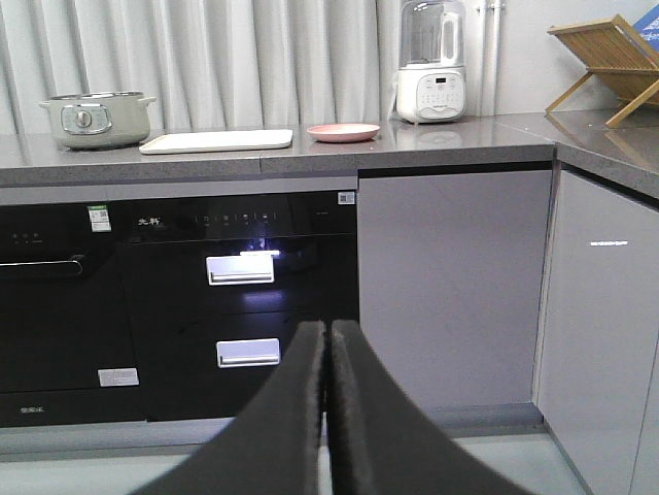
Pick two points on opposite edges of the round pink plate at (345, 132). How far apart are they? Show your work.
Physical span ≈ 18.7 cm
Edge pixels: (308, 132), (377, 132)
Apparent span = 377 - 308 = 69 px
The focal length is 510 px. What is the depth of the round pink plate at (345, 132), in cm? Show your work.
Distance = focal length × physical span / apparent span = 510 × 18.7 / 69 = 138.2 cm
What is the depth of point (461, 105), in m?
1.56
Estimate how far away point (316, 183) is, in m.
1.20
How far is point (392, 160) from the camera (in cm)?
117.1
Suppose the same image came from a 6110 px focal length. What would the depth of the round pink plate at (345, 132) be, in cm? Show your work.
Distance = focal length × physical span / apparent span = 6110 × 18.7 / 69 = 1655.9 cm
